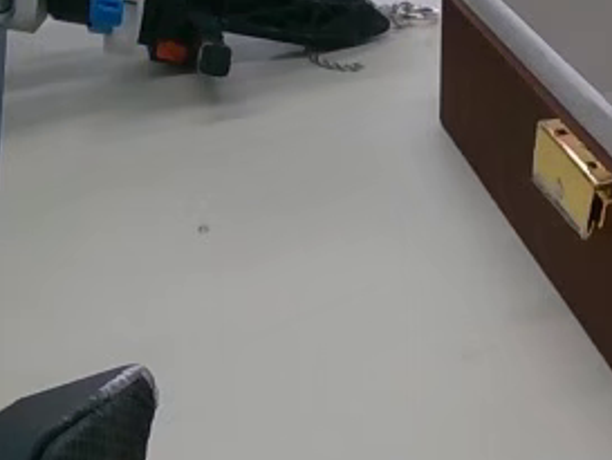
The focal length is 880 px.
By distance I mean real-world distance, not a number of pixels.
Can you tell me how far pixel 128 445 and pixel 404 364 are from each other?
0.469ft

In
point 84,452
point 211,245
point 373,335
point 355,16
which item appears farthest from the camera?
point 355,16

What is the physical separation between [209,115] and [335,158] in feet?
0.199

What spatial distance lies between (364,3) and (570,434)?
23.8 cm

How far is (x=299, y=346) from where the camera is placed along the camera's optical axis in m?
0.238

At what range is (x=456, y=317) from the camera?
24.2cm

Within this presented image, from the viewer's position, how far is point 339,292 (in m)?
0.256

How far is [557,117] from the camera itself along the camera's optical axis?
22.9 centimetres

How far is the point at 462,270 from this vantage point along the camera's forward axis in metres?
0.260

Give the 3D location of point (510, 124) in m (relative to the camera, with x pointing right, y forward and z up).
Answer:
(0.061, 0.262, 0.031)

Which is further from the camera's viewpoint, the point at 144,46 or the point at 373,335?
the point at 144,46

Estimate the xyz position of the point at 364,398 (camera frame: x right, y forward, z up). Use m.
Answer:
(0.015, 0.220, -0.043)

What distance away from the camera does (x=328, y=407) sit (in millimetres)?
218

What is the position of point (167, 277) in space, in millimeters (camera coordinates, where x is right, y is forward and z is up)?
(-42, 270, -15)

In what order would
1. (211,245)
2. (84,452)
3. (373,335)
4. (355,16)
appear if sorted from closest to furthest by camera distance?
(84,452) → (373,335) → (211,245) → (355,16)

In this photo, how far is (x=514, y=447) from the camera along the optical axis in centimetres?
20.1

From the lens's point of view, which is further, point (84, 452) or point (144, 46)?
point (144, 46)

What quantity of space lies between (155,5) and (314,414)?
0.205 meters

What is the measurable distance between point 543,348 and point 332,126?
0.141 meters

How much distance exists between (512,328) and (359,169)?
97 mm

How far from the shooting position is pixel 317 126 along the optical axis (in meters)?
0.339

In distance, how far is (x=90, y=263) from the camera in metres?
0.279

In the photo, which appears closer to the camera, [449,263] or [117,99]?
[449,263]
